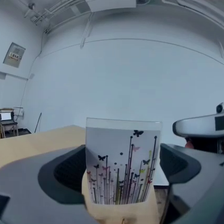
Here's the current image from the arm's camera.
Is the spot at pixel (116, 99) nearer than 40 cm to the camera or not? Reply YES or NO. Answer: NO
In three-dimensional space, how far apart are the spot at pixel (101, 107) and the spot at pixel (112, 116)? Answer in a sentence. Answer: I'd say 18.9 cm.
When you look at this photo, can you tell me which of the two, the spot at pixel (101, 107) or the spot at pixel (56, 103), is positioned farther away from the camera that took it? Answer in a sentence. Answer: I think the spot at pixel (56, 103).
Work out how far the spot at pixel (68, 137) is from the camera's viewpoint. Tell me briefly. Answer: Close to 71.7 cm.
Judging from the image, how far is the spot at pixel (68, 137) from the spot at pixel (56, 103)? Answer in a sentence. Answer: It's about 86.5 cm.
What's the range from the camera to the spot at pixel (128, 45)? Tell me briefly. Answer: 87.2 cm, roughly.
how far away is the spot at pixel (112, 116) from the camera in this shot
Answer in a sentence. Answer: The spot at pixel (112, 116) sits about 97.8 cm away.
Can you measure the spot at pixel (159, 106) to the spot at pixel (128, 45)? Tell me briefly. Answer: 94.1 cm
